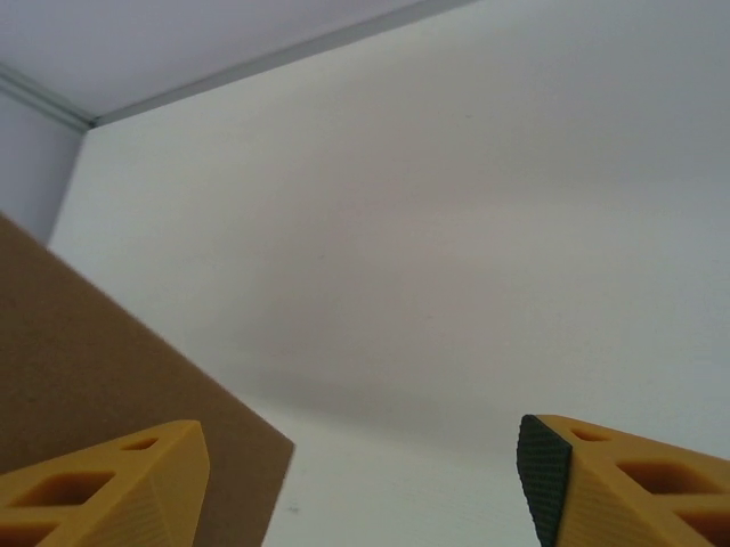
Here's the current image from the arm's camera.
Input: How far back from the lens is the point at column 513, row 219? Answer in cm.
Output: About 31.4 centimetres from the camera.
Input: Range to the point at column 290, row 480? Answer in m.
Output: About 0.348 metres.
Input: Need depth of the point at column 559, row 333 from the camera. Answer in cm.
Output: 27.7 centimetres, roughly.
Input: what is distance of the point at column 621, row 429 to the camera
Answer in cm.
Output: 24.6 centimetres from the camera.
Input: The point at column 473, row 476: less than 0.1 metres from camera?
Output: no
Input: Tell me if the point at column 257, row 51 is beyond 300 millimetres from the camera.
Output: yes
